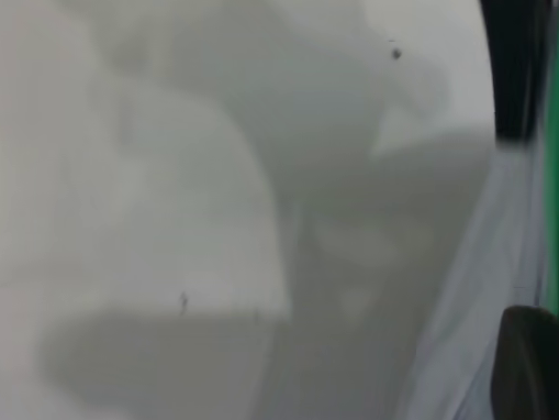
For this image, determine the depth of the spot at (19, 332). Give it in cm. 25.0 cm
What distance is the spot at (7, 398) from the camera at? Give it in cm. 24.7 cm
From the camera's point of view, is the spot at (462, 29) more than 60 cm away? Answer yes or no. No
Using depth, how far is the spot at (19, 332) from the spot at (203, 159)? Give it in cm. 9.3 cm
Let me know the depth of the spot at (203, 159). Give it in cm. 27.1 cm
In this picture, how far from the camera is the spot at (313, 323)? Give it in cm. 27.0 cm
Depth estimate for the spot at (100, 214), please. Give it in cm. 26.0 cm
